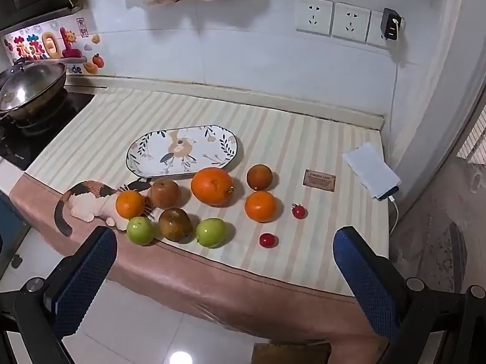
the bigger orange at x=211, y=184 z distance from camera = 51.0 centimeters.
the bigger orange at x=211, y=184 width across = 8.5 centimeters.
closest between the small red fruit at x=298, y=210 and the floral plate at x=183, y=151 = The small red fruit.
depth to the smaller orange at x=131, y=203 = 51.1 centimeters.
